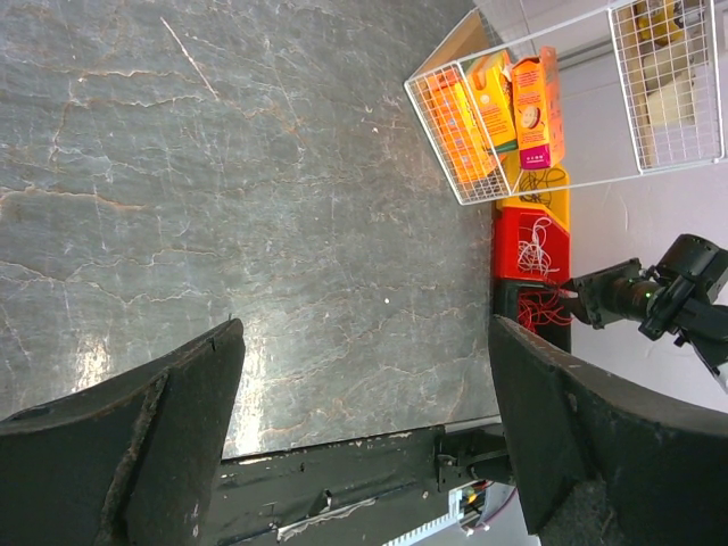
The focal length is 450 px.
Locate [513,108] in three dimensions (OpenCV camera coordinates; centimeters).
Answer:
(18.9, -21.9, 58.8)

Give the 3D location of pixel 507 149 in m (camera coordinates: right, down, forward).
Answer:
(0.190, -0.173, 0.619)

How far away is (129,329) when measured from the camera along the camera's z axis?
302mm

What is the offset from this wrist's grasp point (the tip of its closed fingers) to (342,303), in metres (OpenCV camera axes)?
(-0.027, 0.011, 0.316)

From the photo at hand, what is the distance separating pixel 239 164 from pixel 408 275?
0.845ft

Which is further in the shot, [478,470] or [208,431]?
[478,470]

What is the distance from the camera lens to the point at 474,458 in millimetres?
584

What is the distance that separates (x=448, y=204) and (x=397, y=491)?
0.387m

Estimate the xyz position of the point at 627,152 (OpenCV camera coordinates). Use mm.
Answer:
(495, -234, 854)

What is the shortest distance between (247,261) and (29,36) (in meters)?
0.202

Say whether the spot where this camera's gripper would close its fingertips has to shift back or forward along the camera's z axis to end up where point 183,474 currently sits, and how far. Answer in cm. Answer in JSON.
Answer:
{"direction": "back", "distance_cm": 4.8}

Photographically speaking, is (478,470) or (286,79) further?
(478,470)

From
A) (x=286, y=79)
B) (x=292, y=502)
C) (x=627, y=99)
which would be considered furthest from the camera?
(x=627, y=99)

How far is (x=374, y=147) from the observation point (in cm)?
52.4

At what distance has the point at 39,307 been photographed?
10.42 inches

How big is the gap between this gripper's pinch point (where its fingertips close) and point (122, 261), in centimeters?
22.8

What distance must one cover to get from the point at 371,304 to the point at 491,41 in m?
0.594

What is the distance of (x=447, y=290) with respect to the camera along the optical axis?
62.7cm

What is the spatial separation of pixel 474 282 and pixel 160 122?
0.497 meters

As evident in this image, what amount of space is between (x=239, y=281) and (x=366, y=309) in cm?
16.3

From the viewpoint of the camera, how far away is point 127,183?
309mm

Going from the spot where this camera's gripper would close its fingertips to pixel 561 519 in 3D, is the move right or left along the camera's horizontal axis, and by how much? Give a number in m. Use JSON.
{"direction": "right", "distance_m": 0.043}

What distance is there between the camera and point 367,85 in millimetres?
524

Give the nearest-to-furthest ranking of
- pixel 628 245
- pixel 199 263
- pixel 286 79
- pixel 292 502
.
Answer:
pixel 199 263 → pixel 292 502 → pixel 286 79 → pixel 628 245

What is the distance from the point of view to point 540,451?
4.09 inches

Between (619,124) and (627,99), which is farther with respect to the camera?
(619,124)

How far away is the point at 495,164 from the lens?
61.6 centimetres
